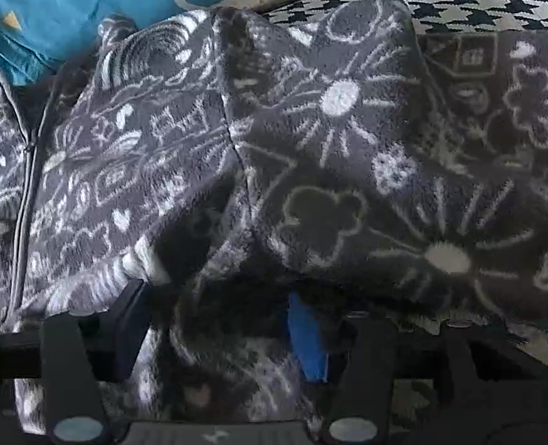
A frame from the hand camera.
How far does the surface at <163, 28> sit from the surface at <43, 17> in m? Round it.
Approximately 0.15 metres
Could you figure out which of the surface at <43, 17> and the surface at <539, 157> is farther away?
The surface at <43, 17>
Would you say the surface at <384, 103> is behind the surface at <465, 242>, depth-wise, from the camera's view?
Yes
In this picture, how far from the camera is the surface at <291, 197> in m? Round it.
Approximately 0.16 metres
